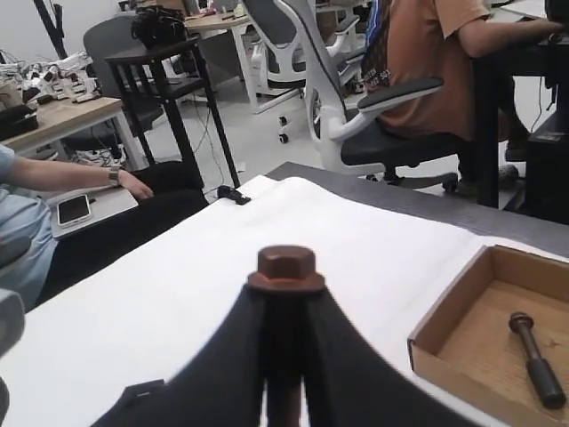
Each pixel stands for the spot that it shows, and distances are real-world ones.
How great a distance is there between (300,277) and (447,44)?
55.42 inches

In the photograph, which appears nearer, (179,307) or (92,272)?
(179,307)

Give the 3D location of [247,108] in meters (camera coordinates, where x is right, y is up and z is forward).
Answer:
(-0.313, 0.741, 3.786)

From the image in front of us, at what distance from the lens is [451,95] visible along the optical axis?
140.2 centimetres

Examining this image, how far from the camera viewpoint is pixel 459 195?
6.187ft

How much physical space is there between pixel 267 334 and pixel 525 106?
7.557 feet

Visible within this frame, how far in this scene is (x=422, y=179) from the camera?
6.310 ft

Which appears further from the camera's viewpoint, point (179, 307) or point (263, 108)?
point (263, 108)

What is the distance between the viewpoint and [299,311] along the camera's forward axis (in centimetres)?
10.2

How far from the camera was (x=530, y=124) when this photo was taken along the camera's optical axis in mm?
1963

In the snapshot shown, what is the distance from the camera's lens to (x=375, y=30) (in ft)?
4.65

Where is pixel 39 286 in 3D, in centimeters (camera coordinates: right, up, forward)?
(-59.8, -22.5, 107.7)

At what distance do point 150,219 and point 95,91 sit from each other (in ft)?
3.24

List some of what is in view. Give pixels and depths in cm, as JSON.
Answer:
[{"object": "copper bolt", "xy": [286, 268], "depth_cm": 10.9}]

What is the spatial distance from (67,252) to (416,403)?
1.18m

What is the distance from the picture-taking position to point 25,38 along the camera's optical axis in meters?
3.23

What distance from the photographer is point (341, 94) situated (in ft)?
5.01

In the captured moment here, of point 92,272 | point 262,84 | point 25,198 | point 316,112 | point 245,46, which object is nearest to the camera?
point 92,272
